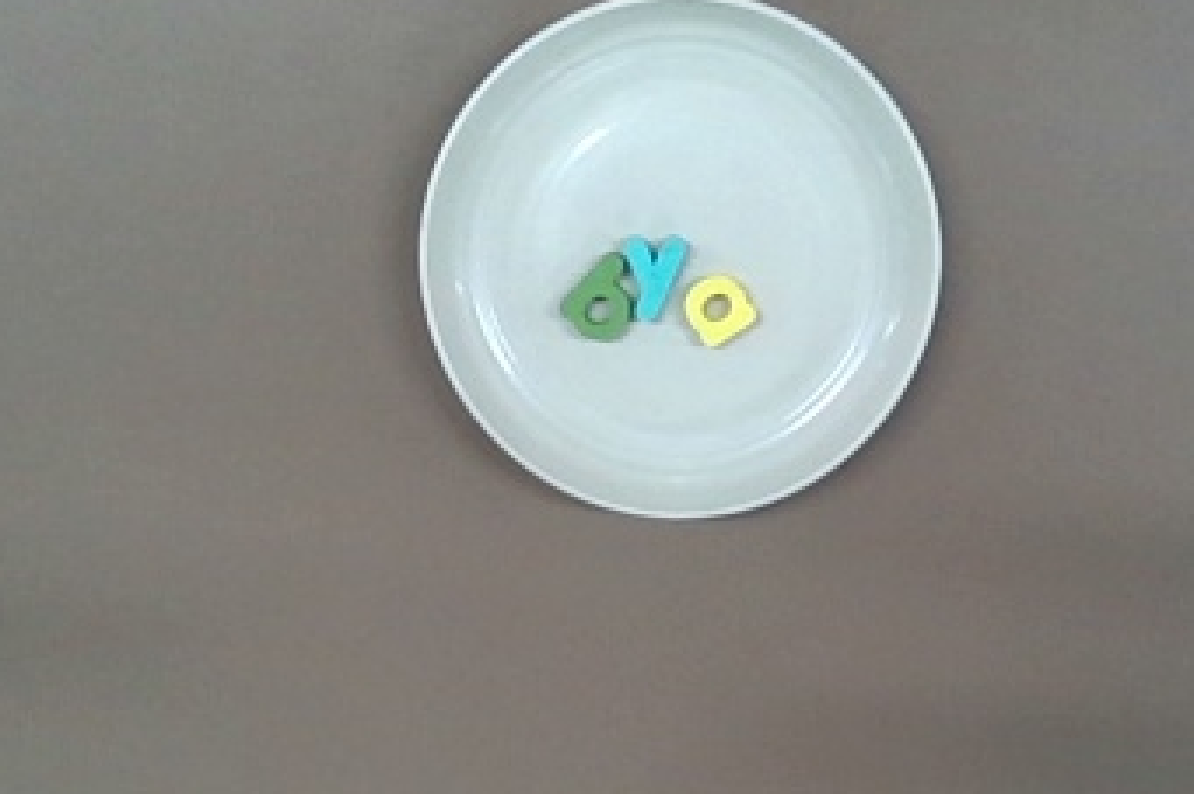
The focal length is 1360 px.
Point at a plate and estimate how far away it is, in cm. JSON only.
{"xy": [677, 113], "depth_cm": 52.1}
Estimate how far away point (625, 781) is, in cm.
59.5
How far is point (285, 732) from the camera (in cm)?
59.2
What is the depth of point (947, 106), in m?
0.524
